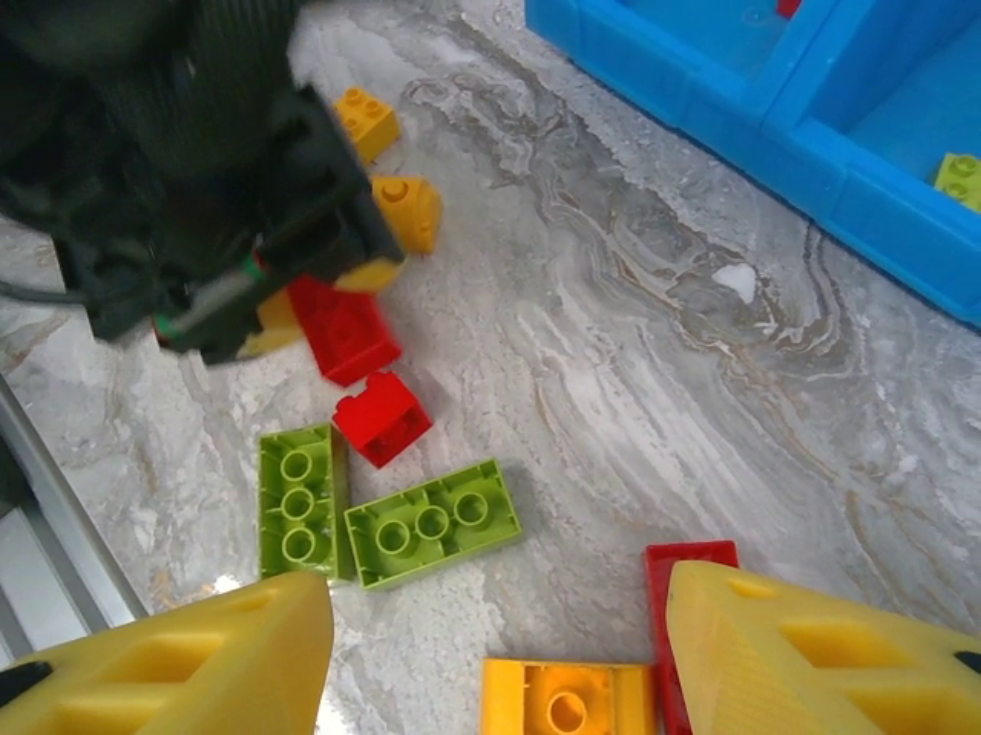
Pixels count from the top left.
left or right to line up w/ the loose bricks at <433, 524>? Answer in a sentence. With the gripper as reference, the loose bricks at <433, 524> sits to the left.
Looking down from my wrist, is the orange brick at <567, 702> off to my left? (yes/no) No
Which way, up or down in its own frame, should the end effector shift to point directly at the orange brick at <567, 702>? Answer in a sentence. In the gripper's frame, the vertical direction toward the orange brick at <567, 702> is down.
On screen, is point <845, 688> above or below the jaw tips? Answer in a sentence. In the frame, point <845, 688> is below the jaw tips.
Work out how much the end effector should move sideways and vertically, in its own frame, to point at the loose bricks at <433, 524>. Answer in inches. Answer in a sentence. Aligning the claw with the loose bricks at <433, 524> in the gripper's own frame takes 1.0in left and 3.4in down.
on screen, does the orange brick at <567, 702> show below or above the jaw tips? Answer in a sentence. The orange brick at <567, 702> appears below the jaw tips in the 2D image.
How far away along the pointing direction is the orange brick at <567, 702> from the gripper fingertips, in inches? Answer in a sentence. Measured along the approach axis, the fingertips are short of the orange brick at <567, 702> by 2.6in.
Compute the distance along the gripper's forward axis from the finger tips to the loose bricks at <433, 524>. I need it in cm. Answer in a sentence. Measured along the approach axis, the fingertips are short of the loose bricks at <433, 524> by 11.9cm.
